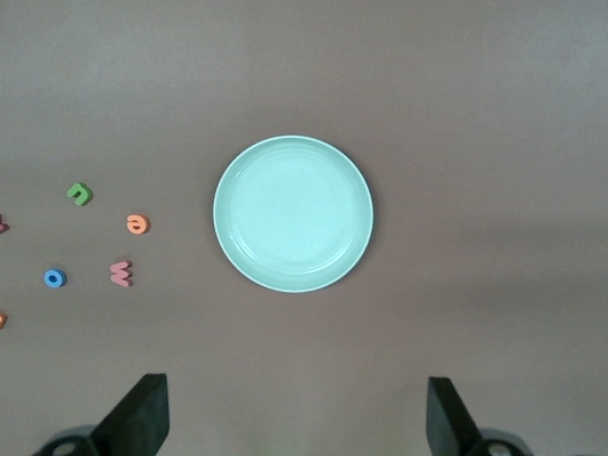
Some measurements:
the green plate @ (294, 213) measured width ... 0.20 meters
